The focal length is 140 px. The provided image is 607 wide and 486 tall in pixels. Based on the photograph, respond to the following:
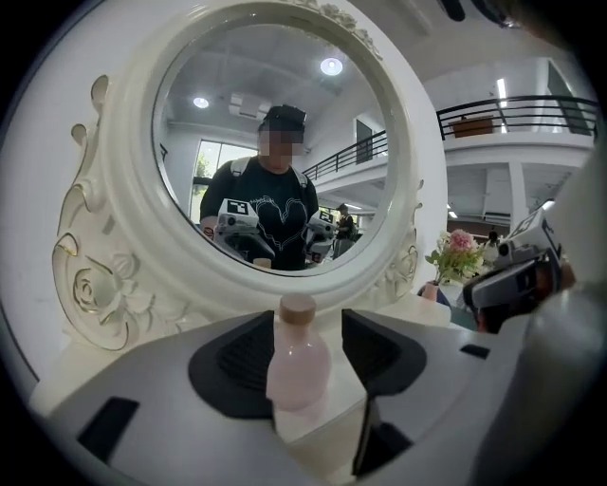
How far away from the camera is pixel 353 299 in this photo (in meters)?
0.212

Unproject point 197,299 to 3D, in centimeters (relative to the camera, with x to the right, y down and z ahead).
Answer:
(-9.8, 5.2, 10.8)

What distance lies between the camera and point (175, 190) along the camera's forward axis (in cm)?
410.0

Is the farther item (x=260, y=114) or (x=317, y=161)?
(x=317, y=161)

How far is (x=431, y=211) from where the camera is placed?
0.446 meters

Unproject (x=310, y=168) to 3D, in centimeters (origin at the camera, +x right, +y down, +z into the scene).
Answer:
(24.7, -329.6, 593.0)

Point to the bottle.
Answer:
[298,365]

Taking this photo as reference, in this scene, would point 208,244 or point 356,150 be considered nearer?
point 208,244

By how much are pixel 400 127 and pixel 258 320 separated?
46.5 centimetres

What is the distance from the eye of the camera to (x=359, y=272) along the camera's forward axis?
0.212 m

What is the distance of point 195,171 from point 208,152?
2.876 ft

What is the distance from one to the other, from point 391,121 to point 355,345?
46.5cm

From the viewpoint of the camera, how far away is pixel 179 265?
0.321ft

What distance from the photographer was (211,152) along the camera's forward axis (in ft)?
14.469

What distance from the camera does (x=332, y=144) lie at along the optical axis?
15.782ft

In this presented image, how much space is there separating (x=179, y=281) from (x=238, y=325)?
0.079 metres

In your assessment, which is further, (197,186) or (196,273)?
(197,186)

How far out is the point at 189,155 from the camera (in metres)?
4.011
